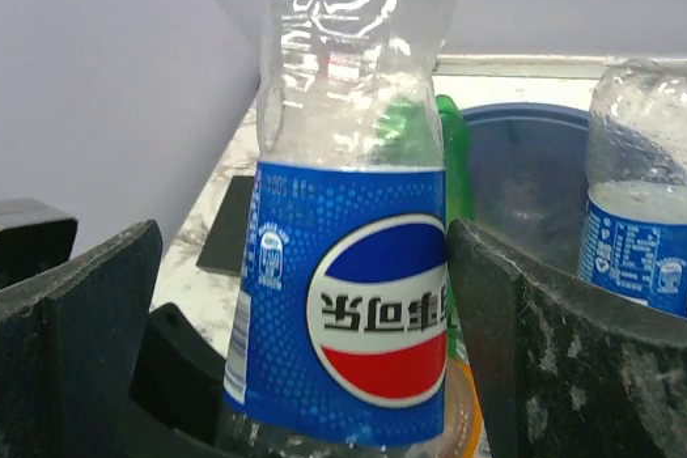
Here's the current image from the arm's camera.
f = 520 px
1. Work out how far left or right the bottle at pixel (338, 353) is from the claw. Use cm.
1.0 to the right
